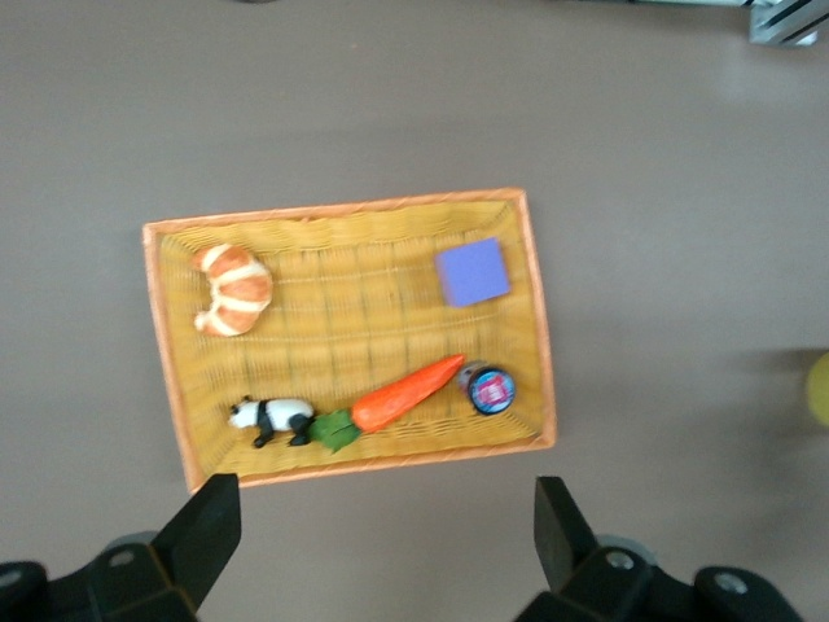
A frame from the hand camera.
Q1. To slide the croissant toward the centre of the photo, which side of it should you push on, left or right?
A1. left

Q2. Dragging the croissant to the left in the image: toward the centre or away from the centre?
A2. away from the centre

